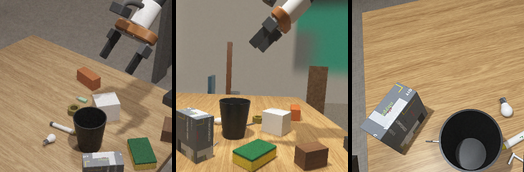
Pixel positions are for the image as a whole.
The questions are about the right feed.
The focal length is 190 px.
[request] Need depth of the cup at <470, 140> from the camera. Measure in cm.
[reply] 36.6cm
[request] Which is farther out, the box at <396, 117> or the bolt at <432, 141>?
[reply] the bolt
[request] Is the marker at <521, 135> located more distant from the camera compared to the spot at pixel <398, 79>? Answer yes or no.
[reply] no
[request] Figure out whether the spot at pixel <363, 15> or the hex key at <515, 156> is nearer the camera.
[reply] the hex key at <515, 156>
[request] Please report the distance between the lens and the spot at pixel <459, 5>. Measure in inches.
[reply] 23.1in
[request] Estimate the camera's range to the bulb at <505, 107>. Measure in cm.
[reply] 36.8cm
